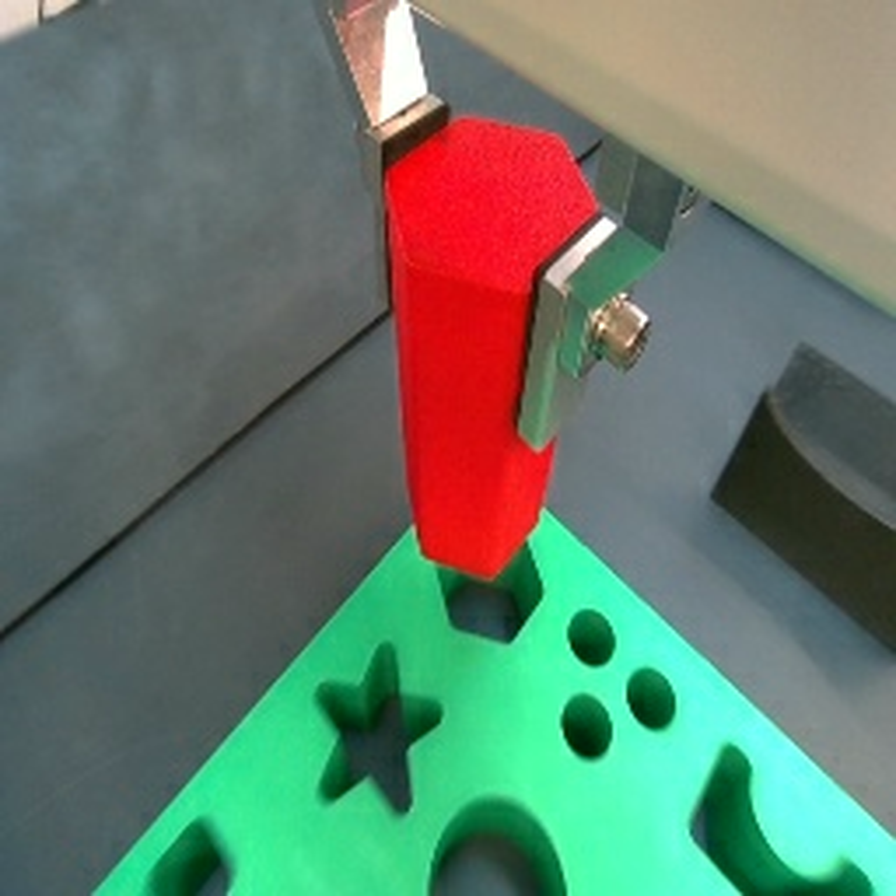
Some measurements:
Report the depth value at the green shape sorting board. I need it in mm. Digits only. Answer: 245
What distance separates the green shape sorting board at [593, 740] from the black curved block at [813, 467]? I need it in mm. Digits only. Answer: 163
